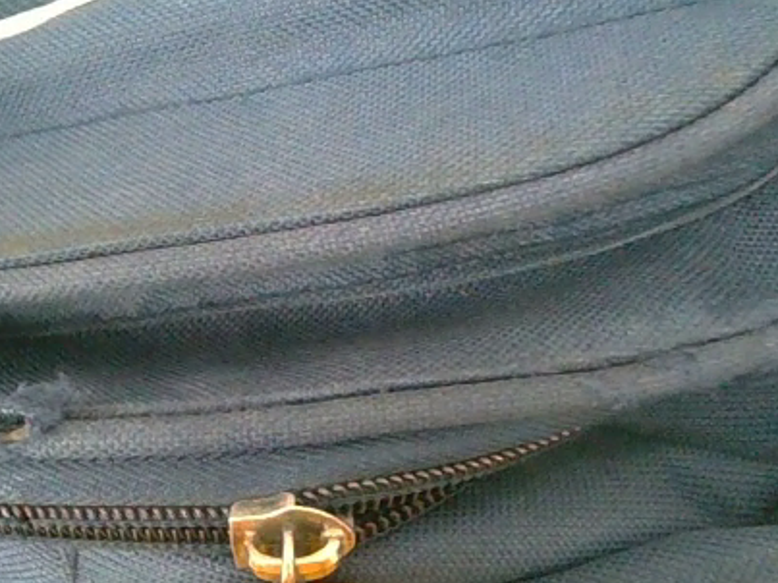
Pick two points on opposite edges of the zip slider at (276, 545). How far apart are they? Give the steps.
Physical size ~ 1.3 cm
Endpoints: (230, 512), (321, 578)
Apparent size = sqrt((321 - 230)**2 + (578 - 512)**2) = 112 px
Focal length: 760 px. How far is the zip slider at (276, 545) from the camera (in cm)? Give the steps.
Depth = focal length * physical size / apparent size = 760 * 1.3 / 112 = 8.8 cm
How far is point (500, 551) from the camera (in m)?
0.095
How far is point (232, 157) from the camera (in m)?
0.092
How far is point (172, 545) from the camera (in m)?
0.092
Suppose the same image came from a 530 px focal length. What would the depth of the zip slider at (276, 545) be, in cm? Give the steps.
Depth = focal length * physical size / apparent size = 530 * 1.3 / 112 = 6.2 cm
